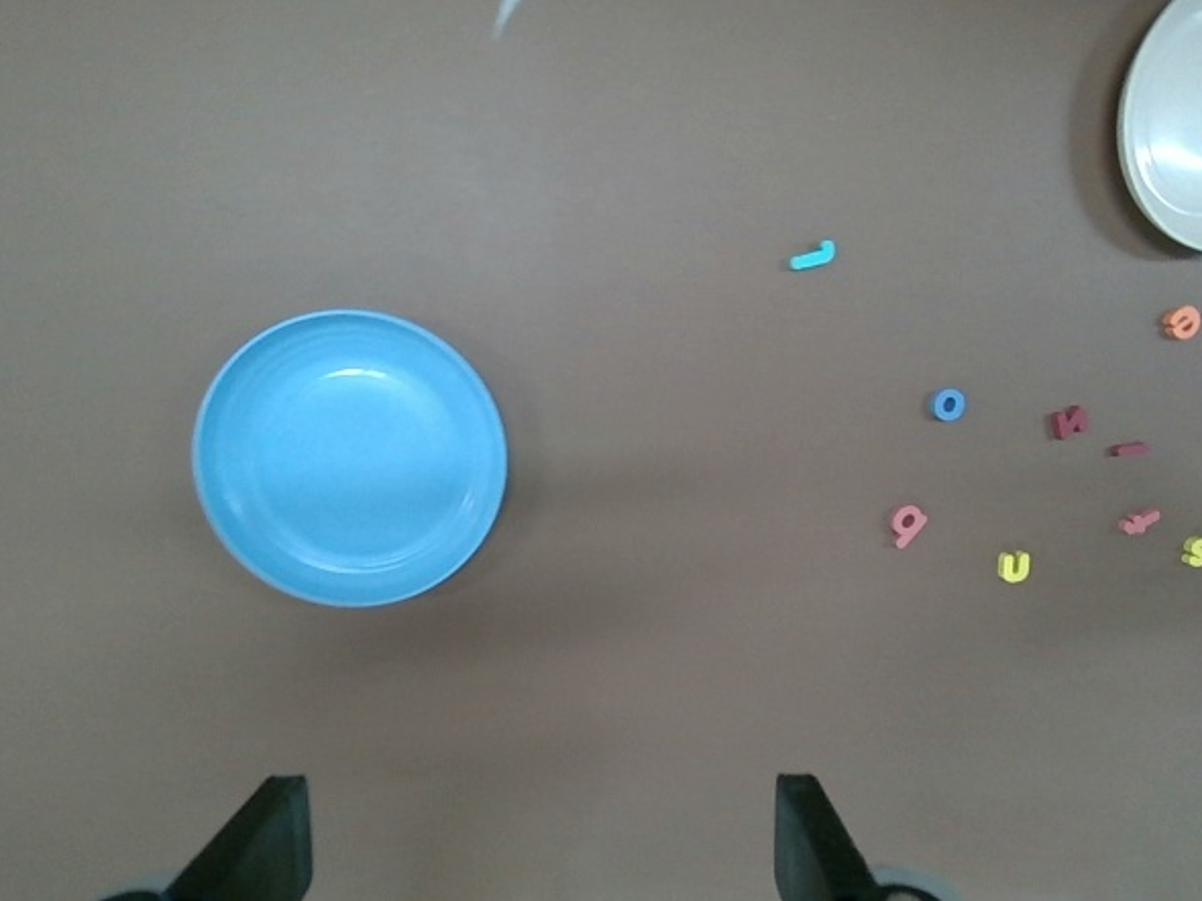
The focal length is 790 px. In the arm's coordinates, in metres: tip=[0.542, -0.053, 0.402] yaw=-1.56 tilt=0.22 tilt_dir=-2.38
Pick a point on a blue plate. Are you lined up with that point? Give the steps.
Blue plate: pixel (349, 457)
Where the gripper would land: (493, 449)
Offset right in the image ≈ -0.096 m
Offset up in the image ≈ -0.004 m
Image right, in the arm's axes = (cos(yaw), sin(yaw)) = (cos(-1.56), sin(-1.56)) = (0.011, -1.000)
Image up, in the arm's axes = (-sin(yaw), cos(yaw)) = (1.000, 0.011)
Move = offset right × image right + offset up × image up = -0.096 × (0.011, -1.000) + (-0.004) × (1.000, 0.011) = (-0.005, 0.096) m
Goal = tip + move = (0.542, -0.053) + (-0.005, 0.096) = (0.537, 0.043) m
Length of the move = √((-0.005)² + 0.096²) = 0.096 m
Lined up (within 0.02 m)? 0.096 ≥ 0.02, so no
